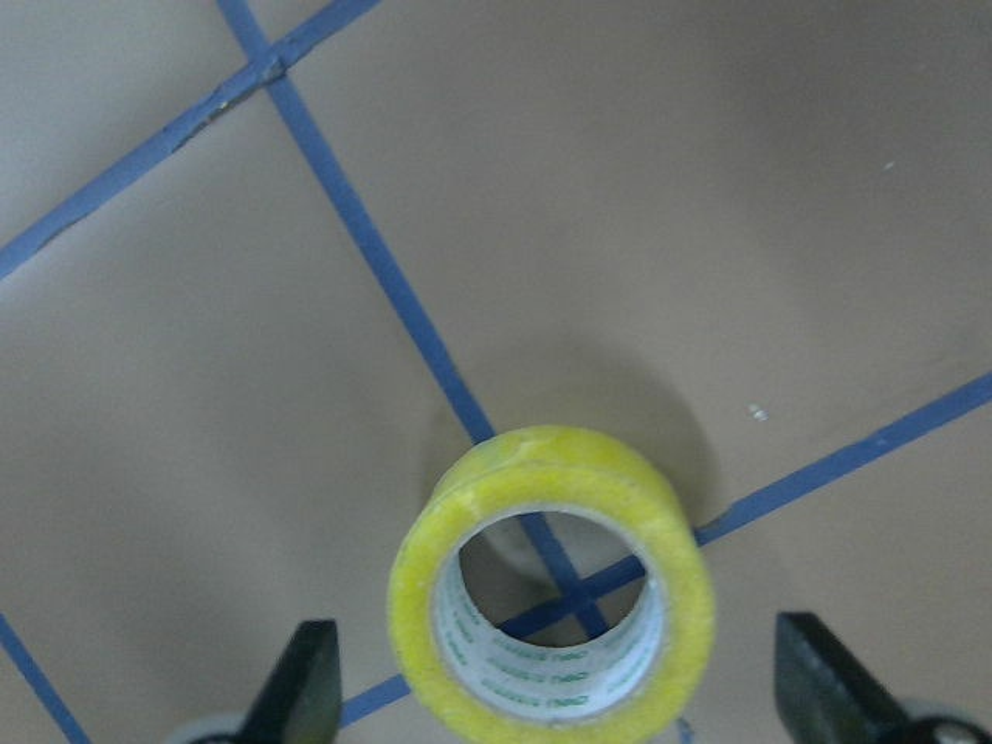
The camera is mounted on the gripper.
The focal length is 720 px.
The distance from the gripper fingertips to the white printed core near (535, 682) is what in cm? 13.1 centimeters from the fingertips.
